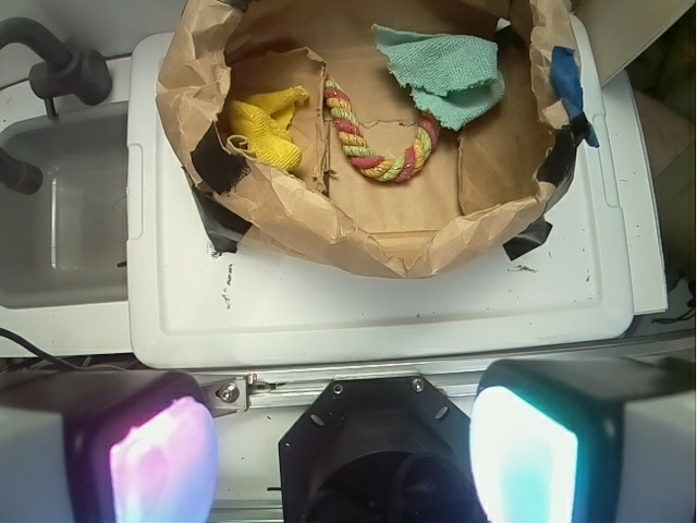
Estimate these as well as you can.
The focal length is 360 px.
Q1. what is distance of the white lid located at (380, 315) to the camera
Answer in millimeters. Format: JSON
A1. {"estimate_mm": 282}

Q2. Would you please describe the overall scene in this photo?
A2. A crumpled brown paper container, patched with dark and blue tape, holds a yellow cloth, a teal cloth and a multicoloured twisted rope. It sits on a white plastic surface, with a grey sink and a dark faucet to the left. In the foreground are the gripper's two glowing fingertips, one pinkish-purple and one cyan, with a black part between them.

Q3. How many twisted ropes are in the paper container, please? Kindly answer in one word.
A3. One

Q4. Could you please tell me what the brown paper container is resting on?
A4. A white plastic lid or board.

